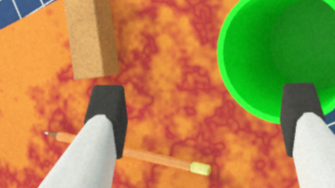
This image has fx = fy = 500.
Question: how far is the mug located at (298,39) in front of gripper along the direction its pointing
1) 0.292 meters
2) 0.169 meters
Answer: 2

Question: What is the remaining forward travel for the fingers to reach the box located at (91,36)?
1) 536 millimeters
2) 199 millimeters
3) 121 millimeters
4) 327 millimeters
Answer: 2

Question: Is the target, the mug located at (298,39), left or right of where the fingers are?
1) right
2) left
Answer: 1

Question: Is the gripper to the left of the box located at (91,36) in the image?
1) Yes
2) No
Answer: 2

